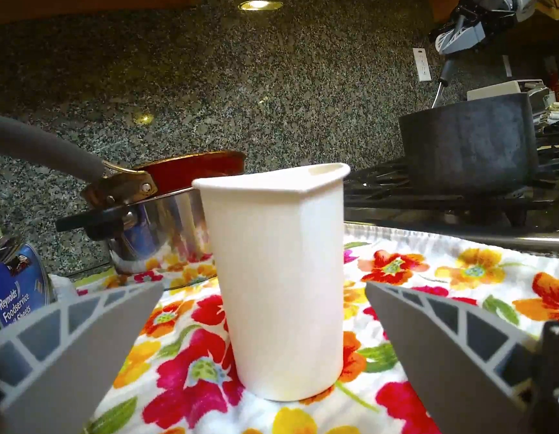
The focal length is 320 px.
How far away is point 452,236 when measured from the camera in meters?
0.300

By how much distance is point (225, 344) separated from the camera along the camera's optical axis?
8.28 inches

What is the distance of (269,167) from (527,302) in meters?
0.579

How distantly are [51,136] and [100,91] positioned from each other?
1.280 feet

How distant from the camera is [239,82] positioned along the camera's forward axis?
0.652 m

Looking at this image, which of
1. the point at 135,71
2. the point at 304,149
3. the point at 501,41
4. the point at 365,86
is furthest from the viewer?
the point at 501,41

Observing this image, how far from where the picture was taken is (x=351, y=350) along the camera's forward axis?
0.180 m

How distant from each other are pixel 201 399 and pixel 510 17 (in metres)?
0.600

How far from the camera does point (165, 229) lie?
0.315 m

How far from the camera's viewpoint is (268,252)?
126 millimetres

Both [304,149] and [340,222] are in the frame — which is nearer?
[340,222]

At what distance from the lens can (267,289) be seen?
13.3cm

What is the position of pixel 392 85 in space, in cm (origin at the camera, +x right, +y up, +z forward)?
(34.6, 39.4, 91.8)

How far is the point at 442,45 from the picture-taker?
41.6 cm

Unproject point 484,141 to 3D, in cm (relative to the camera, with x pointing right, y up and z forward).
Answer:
(21.3, 7.6, 31.1)

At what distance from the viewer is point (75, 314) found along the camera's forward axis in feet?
0.258

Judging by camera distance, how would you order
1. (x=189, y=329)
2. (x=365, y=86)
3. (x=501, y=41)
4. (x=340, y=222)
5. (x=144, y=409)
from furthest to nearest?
(x=501, y=41), (x=365, y=86), (x=189, y=329), (x=144, y=409), (x=340, y=222)

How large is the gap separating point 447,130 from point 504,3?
0.982ft

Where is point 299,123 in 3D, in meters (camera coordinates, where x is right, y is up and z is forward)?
(0.050, 0.221, 0.741)

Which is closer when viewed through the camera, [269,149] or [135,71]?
[135,71]

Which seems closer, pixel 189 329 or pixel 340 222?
pixel 340 222

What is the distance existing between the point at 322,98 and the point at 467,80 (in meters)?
0.782

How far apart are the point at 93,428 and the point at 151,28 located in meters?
0.639
